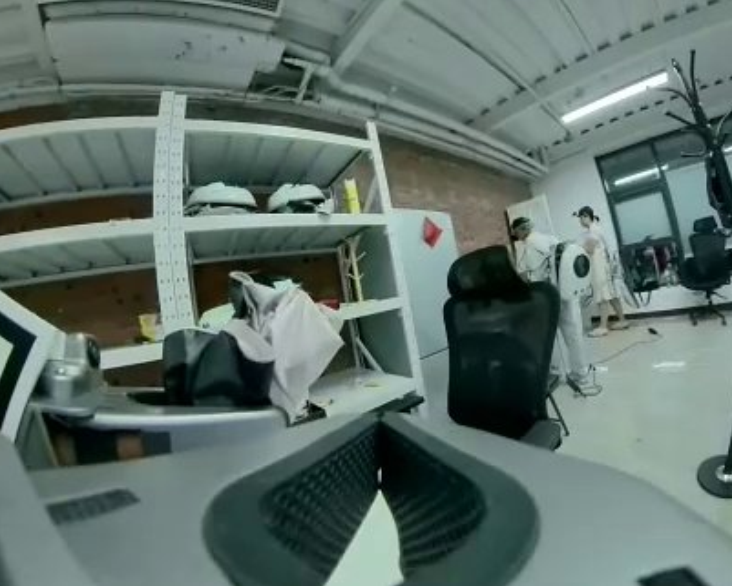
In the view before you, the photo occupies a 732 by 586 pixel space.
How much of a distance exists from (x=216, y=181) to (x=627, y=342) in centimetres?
402.2

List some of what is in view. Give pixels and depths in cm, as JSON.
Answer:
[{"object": "umbrella", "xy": [241, 349], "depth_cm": 14.6}]

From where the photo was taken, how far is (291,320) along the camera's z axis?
0.166 m

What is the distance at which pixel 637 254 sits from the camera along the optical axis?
2779 millimetres

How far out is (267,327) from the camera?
162mm

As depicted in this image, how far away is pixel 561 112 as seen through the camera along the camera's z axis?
2.460 m

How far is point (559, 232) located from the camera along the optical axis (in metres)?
3.611

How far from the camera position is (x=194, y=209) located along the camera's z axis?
960 mm

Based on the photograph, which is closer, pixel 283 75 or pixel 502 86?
pixel 283 75

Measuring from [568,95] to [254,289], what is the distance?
12.132 feet

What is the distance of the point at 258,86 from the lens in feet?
5.238

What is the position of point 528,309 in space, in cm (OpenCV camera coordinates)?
(54.9, 6.0, 83.9)

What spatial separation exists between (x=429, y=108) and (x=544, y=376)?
2652 mm

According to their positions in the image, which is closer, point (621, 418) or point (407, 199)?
point (621, 418)

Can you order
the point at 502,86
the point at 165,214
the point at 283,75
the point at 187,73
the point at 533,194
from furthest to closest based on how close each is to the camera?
the point at 533,194, the point at 502,86, the point at 283,75, the point at 187,73, the point at 165,214

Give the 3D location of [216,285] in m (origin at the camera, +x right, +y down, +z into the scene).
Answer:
(-0.848, -0.037, 1.470)

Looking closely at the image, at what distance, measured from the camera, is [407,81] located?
203.3cm

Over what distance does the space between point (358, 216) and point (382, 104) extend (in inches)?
52.90
